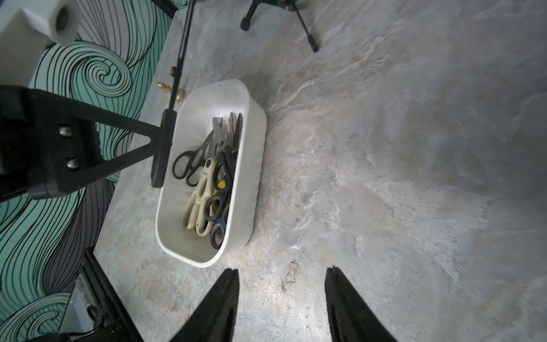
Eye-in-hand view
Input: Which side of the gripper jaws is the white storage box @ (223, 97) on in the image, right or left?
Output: left
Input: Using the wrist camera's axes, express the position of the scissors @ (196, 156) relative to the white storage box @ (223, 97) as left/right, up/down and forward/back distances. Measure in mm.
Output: 51 to the left, 93 down, 12 forward
